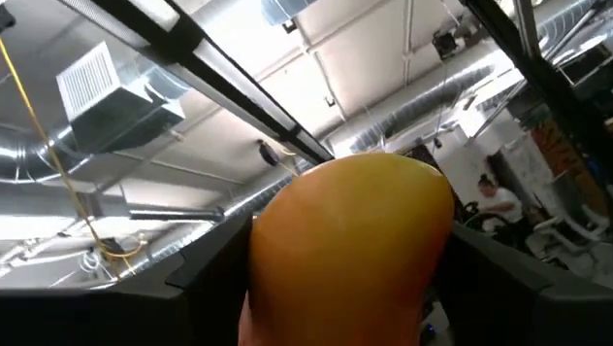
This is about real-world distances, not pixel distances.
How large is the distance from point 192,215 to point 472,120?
4.41 m

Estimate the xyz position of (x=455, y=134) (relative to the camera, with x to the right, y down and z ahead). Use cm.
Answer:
(237.2, -60.9, 496.5)

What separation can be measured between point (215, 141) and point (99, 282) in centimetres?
227.4

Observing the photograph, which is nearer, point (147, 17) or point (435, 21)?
point (147, 17)

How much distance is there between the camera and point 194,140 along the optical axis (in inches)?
125.71

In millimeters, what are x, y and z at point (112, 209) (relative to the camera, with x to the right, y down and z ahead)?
(-1904, 357, 3070)

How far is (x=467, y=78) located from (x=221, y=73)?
3.73 meters

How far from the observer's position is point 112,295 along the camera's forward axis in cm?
4.4

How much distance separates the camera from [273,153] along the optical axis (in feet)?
13.14

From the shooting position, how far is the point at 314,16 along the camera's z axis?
7.849 ft

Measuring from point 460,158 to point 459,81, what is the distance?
1347mm

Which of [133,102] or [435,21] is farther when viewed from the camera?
[435,21]

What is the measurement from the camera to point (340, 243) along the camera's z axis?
0.259 ft

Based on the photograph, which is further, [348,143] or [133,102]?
[348,143]

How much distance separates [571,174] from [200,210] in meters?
4.51

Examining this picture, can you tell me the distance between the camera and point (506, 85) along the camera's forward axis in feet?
14.85

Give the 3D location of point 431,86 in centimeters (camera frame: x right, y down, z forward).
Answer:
(159.2, -110.8, 398.9)

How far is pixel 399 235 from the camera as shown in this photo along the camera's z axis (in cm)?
7.8

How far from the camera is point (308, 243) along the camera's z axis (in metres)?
0.08

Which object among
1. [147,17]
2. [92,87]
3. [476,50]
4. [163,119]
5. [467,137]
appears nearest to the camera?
[147,17]

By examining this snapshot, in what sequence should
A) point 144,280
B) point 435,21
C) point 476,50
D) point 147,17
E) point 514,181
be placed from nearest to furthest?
1. point 144,280
2. point 147,17
3. point 435,21
4. point 476,50
5. point 514,181

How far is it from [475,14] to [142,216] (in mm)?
3604

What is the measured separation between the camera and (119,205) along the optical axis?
3.19 metres
